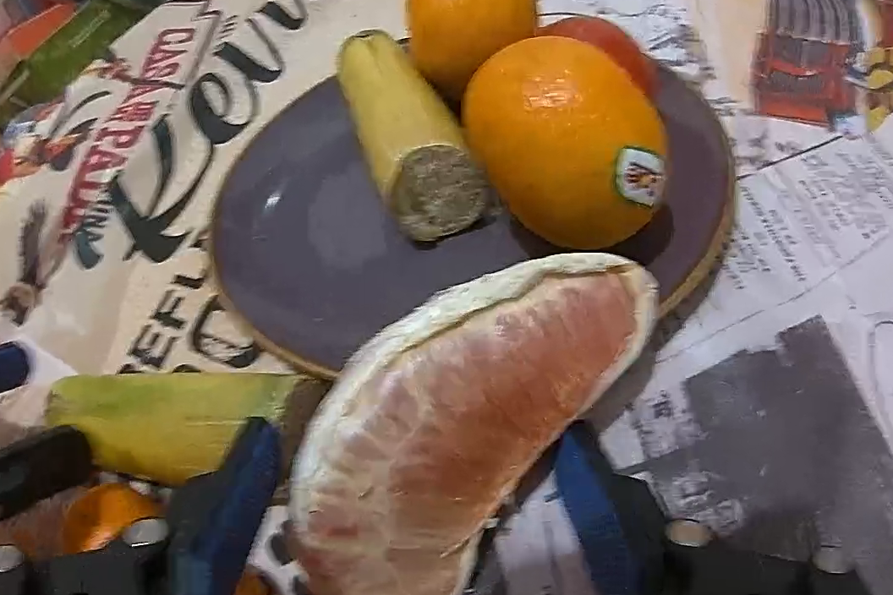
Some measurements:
Okay, so there's the dark round plate seen at [313, 263]. Is the peeled pink pomelo segment closer to the camera than that, or farther? Closer.
Is the peeled pink pomelo segment too wide to fit between gripper fingers opened all the way to 3 cm? Answer yes or no. Yes.
For reaching the dark round plate seen at [313, 263], does the peeled pink pomelo segment go up or down in the picture? Up.
